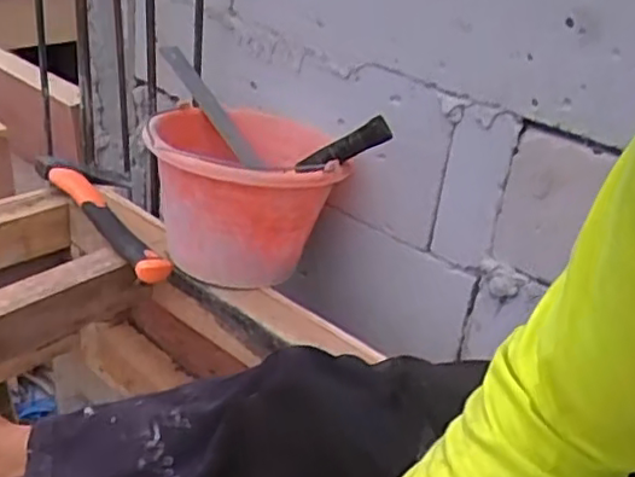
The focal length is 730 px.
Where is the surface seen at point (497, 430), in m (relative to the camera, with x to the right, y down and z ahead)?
(0.099, 0.105, 0.404)

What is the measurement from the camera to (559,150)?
30.03 inches

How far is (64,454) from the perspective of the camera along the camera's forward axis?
2.118 ft

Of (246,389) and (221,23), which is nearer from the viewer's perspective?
(246,389)

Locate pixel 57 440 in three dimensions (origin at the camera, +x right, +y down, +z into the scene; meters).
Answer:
(-0.235, 0.182, 0.659)

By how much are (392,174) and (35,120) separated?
80.6 cm

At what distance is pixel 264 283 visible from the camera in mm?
888

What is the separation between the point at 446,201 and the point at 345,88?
19.6cm

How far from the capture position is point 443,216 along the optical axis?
888 mm

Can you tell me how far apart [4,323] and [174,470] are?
31.7cm

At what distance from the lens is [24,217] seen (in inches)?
39.45

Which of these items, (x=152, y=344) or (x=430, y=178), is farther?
(x=152, y=344)

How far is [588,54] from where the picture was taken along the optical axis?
28.08 inches

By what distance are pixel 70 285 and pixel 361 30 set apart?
0.472 meters

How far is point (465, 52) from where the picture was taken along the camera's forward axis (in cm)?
81.3

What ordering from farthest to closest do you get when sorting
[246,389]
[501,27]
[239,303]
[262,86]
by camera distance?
[262,86] > [239,303] > [501,27] > [246,389]

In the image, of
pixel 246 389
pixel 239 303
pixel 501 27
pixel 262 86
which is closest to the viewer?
pixel 246 389

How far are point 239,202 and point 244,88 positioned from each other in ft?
1.001

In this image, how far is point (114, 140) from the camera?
1343 mm

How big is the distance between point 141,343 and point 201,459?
0.554 m

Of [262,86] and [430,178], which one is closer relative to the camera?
[430,178]

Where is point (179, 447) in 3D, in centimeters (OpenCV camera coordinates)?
(-11.0, 16.6, 58.0)

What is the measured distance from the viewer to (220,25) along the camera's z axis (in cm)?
108.0
